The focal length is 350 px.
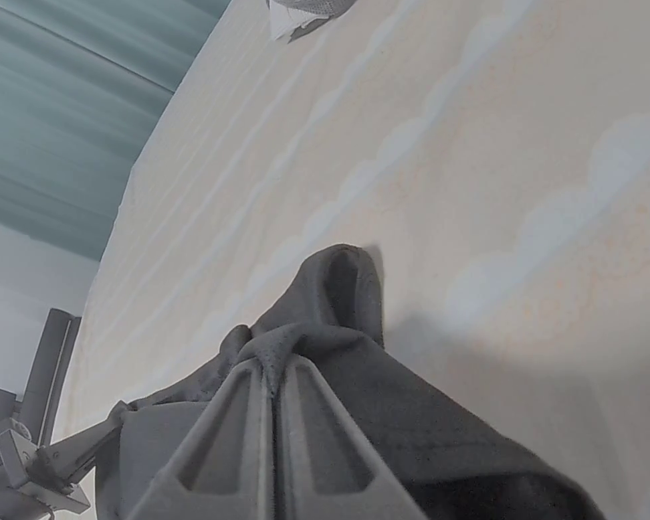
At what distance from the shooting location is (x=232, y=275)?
0.238 m

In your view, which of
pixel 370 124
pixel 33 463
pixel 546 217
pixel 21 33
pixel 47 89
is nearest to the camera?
pixel 546 217

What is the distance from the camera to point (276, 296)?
19.0 cm

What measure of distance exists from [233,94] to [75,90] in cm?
145.1

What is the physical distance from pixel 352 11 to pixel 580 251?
228 millimetres

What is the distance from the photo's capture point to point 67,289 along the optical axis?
6.727ft

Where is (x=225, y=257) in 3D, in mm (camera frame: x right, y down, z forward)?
(-74, 0, 257)

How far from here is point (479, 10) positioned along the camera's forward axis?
0.126m

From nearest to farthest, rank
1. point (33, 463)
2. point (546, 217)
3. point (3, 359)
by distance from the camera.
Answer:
point (546, 217) < point (33, 463) < point (3, 359)

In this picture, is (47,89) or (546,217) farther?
(47,89)

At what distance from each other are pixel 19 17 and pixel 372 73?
5.747 ft

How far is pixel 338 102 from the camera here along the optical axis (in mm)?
198

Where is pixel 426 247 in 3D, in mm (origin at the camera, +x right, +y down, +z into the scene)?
(37, -4, 127)

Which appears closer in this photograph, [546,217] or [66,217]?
[546,217]

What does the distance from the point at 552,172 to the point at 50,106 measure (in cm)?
195.4

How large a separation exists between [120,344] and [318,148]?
426 millimetres

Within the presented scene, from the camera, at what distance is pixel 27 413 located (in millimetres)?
1577

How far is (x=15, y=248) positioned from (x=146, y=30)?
1852 millimetres

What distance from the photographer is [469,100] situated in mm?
125

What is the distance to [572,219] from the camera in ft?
0.292

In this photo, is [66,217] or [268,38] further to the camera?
[66,217]

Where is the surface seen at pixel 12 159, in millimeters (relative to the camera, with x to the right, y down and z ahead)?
(-1787, -494, 1435)

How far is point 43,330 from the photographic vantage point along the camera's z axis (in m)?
1.946
